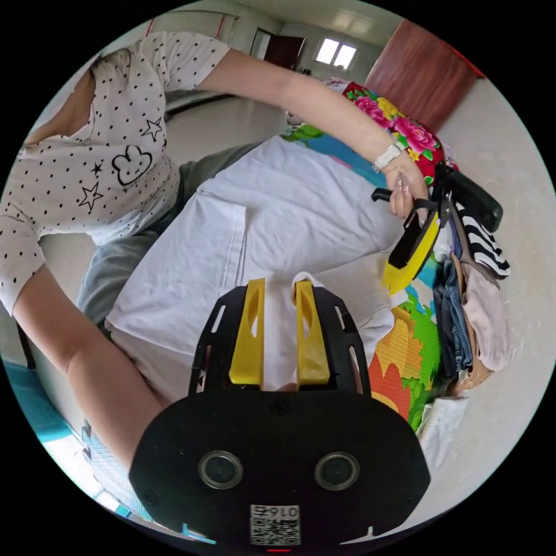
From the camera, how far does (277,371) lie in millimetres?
218

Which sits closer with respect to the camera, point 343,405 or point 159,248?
point 343,405

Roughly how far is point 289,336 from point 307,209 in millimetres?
282

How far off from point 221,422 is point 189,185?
834 millimetres

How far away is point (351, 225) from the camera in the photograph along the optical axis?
37.8 centimetres

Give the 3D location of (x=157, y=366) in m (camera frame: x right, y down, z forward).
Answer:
(-0.183, 0.124, 0.184)

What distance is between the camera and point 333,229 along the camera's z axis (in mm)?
353

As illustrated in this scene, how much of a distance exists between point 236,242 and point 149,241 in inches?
18.47

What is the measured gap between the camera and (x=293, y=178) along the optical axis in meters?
0.403

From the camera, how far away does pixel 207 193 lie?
13.14 inches

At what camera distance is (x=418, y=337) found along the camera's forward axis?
0.336m

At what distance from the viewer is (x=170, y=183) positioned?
1.674ft

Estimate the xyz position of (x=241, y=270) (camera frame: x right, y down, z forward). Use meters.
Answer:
(-0.065, -0.020, 0.266)

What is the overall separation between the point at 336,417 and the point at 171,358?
0.801ft

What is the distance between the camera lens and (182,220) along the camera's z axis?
28.8cm

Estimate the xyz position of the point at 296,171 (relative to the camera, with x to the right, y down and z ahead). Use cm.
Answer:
(4.7, -33.4, 42.3)

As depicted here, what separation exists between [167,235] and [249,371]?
328 millimetres

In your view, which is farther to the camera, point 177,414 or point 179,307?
point 179,307

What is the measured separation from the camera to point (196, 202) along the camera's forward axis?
0.309 metres

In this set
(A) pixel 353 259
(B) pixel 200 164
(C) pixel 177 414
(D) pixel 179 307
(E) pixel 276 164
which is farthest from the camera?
(B) pixel 200 164

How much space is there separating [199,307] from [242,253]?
116 mm

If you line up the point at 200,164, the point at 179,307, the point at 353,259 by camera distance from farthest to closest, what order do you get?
the point at 200,164, the point at 353,259, the point at 179,307
